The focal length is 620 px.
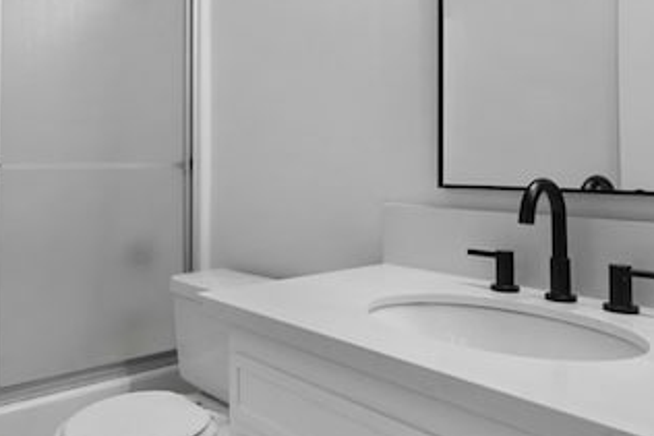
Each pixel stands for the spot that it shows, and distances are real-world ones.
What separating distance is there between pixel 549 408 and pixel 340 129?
1156 mm

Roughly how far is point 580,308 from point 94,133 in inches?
58.3

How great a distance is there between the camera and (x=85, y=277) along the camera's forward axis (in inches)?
77.9

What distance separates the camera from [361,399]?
0.94 meters

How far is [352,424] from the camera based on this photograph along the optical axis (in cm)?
95

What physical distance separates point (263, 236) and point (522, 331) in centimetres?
99

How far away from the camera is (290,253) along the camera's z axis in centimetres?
197

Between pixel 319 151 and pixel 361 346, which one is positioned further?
pixel 319 151

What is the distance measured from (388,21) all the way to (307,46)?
0.29 m

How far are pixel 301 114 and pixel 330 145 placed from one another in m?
0.16

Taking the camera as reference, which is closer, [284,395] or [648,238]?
[284,395]

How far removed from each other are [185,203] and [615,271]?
145cm

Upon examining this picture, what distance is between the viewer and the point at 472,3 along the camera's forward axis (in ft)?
4.82

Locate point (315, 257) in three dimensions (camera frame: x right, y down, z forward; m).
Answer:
(-0.04, 0.11, 1.89)

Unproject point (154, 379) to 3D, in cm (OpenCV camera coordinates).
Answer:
(-61, 57, 217)

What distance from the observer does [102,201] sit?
2.01 metres

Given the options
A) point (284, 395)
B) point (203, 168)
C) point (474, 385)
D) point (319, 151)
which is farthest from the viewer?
point (203, 168)

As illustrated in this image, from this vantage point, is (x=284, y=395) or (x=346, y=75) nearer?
(x=284, y=395)

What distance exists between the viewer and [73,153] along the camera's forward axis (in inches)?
75.3

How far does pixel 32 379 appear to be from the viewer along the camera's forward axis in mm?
1863

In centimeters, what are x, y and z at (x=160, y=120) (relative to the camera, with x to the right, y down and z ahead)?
(-60, -35, 214)

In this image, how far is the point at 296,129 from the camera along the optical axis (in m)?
1.91

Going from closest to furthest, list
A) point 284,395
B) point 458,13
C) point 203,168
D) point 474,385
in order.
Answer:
point 474,385, point 284,395, point 458,13, point 203,168
